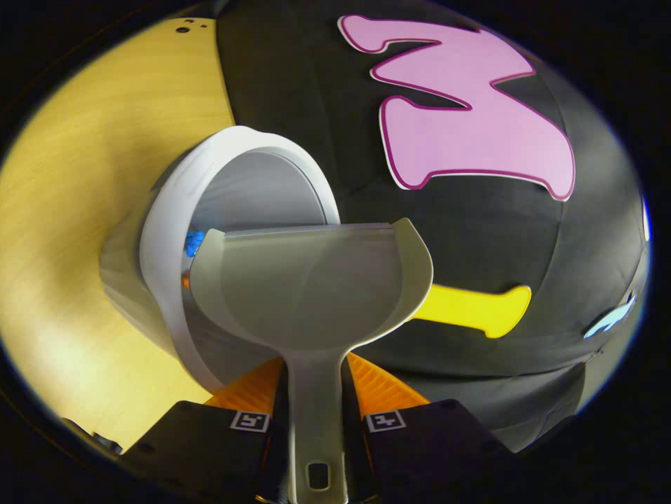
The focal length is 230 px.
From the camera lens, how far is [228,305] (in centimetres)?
15.6

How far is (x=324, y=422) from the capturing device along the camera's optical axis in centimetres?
7.5

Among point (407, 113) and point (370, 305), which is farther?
point (407, 113)

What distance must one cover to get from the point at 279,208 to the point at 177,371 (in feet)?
1.109

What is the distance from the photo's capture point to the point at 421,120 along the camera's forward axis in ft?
0.828

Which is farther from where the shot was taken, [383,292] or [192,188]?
[383,292]

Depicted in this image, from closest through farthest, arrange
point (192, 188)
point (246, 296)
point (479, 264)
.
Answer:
point (192, 188) < point (246, 296) < point (479, 264)

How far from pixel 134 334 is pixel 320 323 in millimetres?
272

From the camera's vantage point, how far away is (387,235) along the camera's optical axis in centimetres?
19.8

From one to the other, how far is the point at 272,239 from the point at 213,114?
374 mm

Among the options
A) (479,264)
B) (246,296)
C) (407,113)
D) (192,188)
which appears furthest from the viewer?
(479,264)

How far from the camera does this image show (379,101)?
0.851ft

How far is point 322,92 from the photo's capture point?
0.278 m

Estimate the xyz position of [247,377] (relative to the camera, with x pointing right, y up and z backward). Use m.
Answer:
(-0.045, -0.075, -0.094)

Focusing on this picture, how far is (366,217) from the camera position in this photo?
39.0 cm

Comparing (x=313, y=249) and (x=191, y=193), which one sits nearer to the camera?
(x=191, y=193)

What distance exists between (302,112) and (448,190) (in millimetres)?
282

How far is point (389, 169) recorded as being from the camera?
320mm

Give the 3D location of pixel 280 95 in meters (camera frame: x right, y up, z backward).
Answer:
(-0.090, 0.324, -0.302)

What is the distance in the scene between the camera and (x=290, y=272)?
17.8 centimetres

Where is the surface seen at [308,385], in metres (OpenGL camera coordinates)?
(-0.012, -0.076, -0.094)

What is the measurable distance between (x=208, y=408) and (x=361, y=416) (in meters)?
0.062
